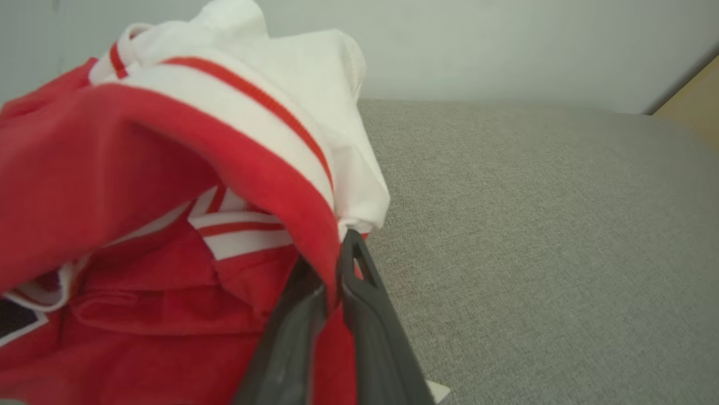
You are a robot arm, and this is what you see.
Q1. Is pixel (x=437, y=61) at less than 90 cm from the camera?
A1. yes

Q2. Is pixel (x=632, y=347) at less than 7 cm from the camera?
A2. no

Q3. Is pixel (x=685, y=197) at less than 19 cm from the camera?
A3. no

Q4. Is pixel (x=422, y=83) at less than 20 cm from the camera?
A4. no

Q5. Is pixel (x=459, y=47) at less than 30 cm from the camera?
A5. no

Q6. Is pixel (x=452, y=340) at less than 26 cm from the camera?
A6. yes

